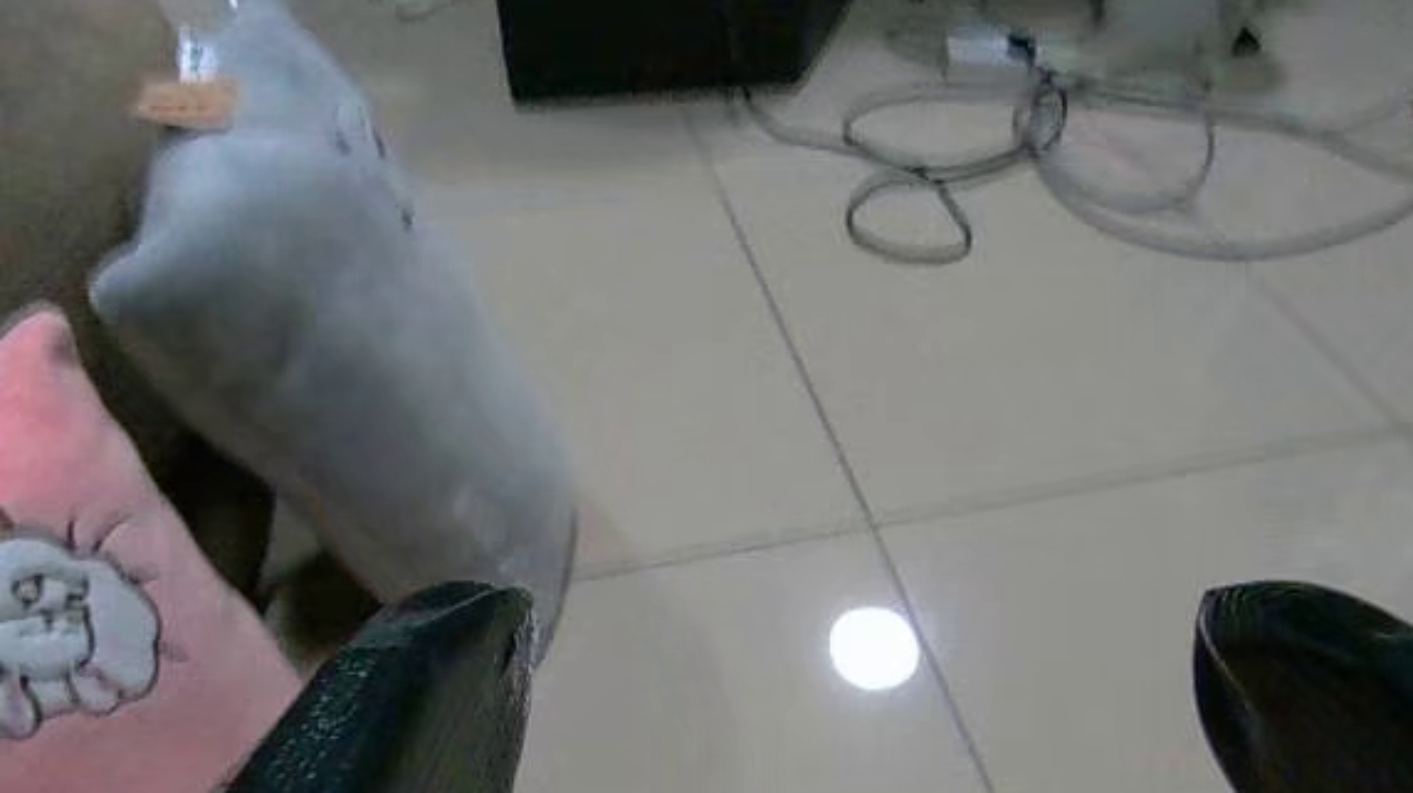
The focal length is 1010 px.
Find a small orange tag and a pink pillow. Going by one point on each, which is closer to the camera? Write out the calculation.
Small orange tag: pixel (166, 102), depth ≈ 49.0 cm
Pink pillow: pixel (144, 678), depth ≈ 40.3 cm
Comparison: 40.3 < 49.0
Closer to the camera: pink pillow
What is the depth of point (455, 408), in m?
0.60
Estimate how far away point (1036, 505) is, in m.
0.85
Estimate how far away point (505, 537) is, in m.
0.66
